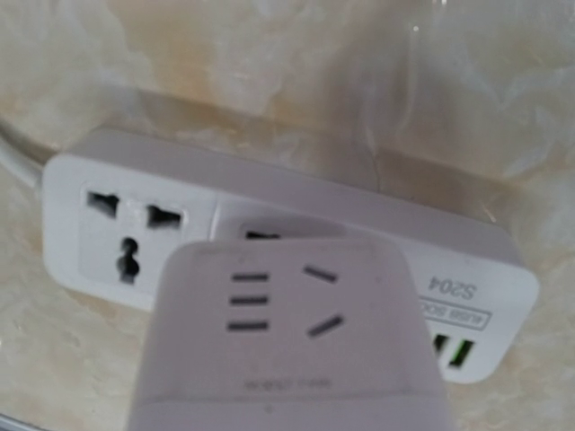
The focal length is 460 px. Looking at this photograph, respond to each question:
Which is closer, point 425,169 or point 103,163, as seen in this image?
point 103,163

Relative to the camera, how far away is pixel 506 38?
129 millimetres

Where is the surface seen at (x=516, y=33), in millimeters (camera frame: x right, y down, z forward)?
(73, -57, 128)

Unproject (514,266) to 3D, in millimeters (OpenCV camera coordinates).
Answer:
(69, 15, 128)

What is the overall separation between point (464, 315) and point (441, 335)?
11 mm

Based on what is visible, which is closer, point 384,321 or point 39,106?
point 384,321

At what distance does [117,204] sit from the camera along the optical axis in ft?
0.437

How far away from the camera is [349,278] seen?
3.74 inches

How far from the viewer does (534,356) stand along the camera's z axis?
0.179m

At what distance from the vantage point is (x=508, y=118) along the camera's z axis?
0.139 m

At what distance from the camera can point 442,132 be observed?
144 millimetres

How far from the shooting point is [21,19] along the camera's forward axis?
5.44 inches

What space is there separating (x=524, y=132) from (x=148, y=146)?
0.403 ft

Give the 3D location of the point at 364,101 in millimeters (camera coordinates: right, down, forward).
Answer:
(26, -36, 142)

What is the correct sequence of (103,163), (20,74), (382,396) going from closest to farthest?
(382,396)
(103,163)
(20,74)

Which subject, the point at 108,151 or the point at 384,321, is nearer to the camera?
the point at 384,321

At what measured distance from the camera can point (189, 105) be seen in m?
0.147

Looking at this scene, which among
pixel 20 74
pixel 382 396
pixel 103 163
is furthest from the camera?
pixel 20 74

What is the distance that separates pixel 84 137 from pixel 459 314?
130mm

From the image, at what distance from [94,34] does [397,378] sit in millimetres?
136

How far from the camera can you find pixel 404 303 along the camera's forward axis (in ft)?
0.296

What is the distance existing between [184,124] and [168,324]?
0.282 ft

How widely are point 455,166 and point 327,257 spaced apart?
0.072 meters
